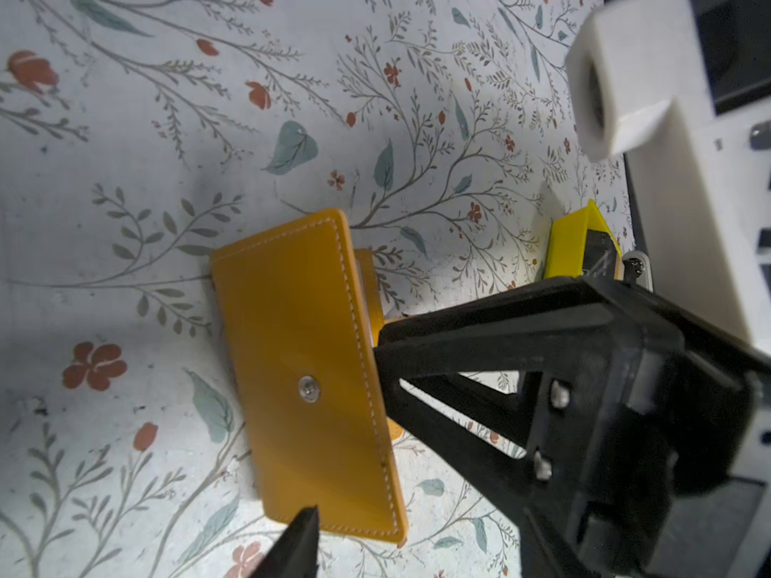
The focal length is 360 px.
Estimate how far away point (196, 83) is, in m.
0.153
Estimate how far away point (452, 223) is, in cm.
26.5
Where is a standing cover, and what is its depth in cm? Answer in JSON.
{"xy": [304, 368], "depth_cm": 12.8}
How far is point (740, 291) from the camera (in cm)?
8.5
